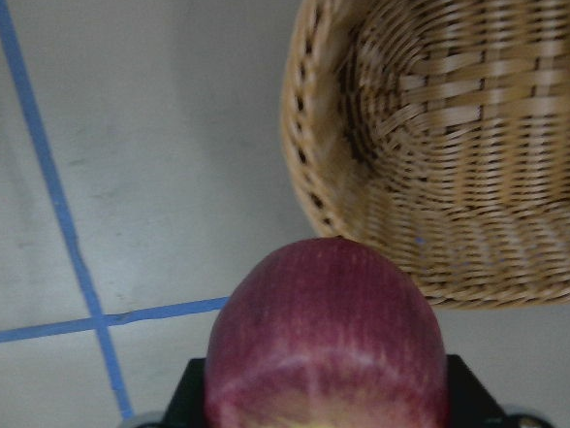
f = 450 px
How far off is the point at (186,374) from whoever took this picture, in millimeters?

138 mm

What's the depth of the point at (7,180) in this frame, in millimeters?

296 mm

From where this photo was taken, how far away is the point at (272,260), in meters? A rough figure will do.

0.14 m

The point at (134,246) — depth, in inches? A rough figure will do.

12 in

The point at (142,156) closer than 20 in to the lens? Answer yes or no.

yes

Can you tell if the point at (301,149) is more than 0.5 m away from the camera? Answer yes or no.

no

